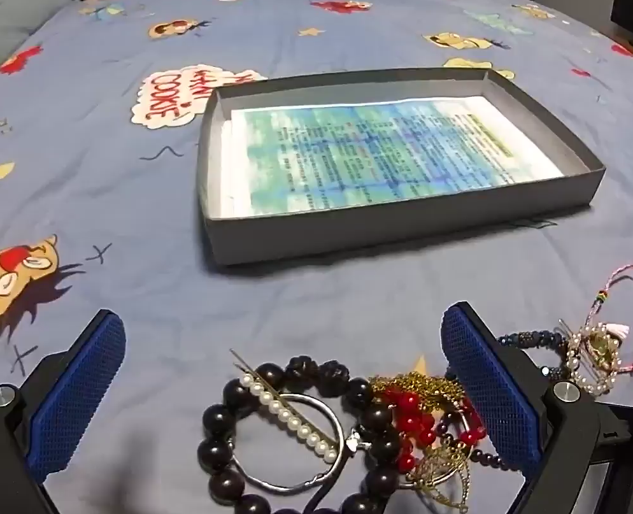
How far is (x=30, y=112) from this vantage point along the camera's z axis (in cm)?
35.1

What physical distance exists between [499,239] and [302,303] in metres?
0.14

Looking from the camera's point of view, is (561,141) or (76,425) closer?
(76,425)

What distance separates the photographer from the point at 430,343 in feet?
0.63

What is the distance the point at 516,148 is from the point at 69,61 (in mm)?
617

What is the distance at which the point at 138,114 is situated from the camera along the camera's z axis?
34.9cm

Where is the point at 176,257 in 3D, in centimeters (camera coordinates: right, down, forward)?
(-8.6, 0.1, 23.1)

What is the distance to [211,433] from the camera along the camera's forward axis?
151mm

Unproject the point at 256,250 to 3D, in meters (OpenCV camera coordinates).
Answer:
(-0.033, -0.003, 0.219)

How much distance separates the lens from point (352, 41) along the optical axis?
0.52 meters

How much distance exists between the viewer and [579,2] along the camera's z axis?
139.5cm

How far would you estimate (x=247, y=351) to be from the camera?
18.5cm

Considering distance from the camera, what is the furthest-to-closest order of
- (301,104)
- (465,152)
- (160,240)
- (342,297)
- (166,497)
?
(301,104)
(465,152)
(160,240)
(342,297)
(166,497)

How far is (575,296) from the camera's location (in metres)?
0.20

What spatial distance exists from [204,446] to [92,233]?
0.17 meters

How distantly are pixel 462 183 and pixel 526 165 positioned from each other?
0.240 ft

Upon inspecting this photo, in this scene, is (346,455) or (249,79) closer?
(346,455)

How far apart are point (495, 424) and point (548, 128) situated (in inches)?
12.33

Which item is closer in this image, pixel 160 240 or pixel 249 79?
pixel 160 240

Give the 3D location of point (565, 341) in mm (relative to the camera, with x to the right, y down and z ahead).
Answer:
(137, 51, 181)

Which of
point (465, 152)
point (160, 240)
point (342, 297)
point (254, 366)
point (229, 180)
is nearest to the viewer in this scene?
point (254, 366)

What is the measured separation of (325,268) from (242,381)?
0.288 ft

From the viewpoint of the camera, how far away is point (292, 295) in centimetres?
21.3
